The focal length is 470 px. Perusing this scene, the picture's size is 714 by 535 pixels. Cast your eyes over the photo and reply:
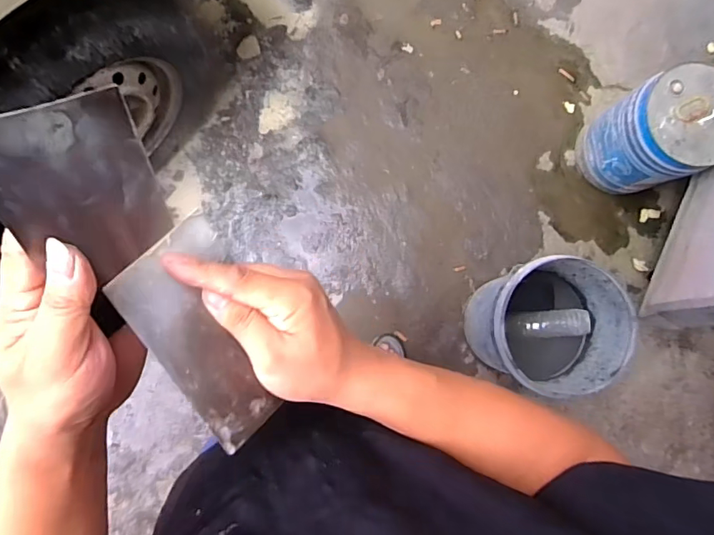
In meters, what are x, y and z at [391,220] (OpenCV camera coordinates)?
(0.105, -0.141, 1.419)

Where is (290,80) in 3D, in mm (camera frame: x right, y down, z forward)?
(-205, -576, 1460)

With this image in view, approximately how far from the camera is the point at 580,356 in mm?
1204

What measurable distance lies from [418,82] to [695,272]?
36.65 inches

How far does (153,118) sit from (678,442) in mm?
1863

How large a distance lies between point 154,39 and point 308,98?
0.553 m

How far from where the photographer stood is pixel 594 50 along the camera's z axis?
1526 millimetres

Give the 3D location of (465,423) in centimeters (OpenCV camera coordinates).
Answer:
(7.5, 10.9, 33.1)

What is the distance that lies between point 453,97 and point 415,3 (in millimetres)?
333

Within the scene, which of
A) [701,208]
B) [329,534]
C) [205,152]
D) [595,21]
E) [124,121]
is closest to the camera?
[124,121]

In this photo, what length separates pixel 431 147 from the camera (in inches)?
57.77

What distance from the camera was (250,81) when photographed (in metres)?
1.454

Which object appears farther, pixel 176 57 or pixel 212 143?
pixel 212 143

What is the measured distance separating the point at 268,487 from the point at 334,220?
1.141 metres

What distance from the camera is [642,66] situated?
1532 millimetres

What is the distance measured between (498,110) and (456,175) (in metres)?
0.266

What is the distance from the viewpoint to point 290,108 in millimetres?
1443

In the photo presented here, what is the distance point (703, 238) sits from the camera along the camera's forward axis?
1156 mm

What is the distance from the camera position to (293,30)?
1482 millimetres

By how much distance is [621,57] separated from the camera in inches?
60.77

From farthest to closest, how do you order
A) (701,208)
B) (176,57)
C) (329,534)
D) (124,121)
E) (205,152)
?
(205,152)
(701,208)
(176,57)
(329,534)
(124,121)

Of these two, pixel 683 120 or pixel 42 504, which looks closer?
pixel 42 504

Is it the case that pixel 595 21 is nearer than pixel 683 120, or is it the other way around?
pixel 683 120
